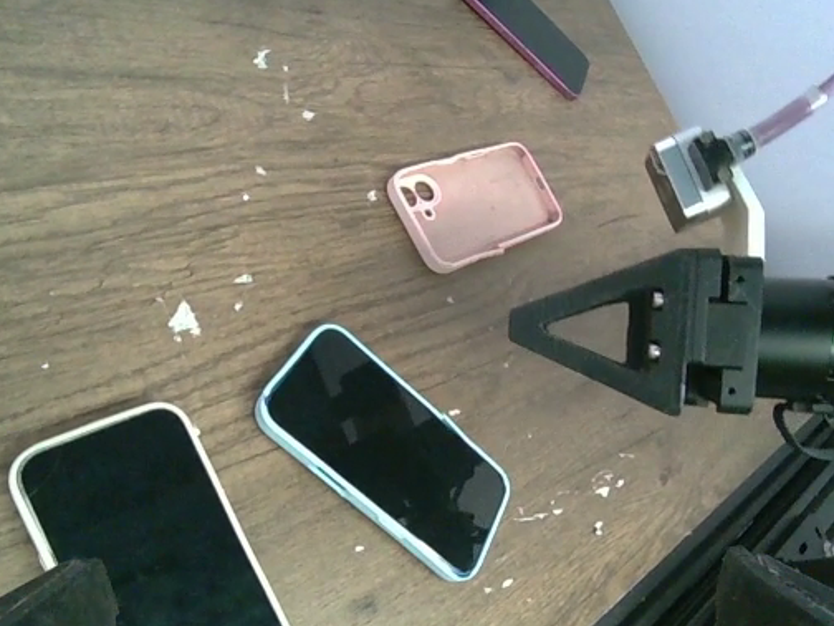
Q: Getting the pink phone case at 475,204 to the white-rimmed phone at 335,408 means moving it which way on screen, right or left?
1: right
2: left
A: 2: left
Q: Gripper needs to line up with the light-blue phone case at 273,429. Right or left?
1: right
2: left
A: 2: left
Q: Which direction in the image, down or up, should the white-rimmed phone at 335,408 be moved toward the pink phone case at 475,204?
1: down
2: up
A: 2: up
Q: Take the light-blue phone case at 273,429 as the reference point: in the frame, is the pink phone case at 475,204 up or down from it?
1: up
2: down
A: 1: up
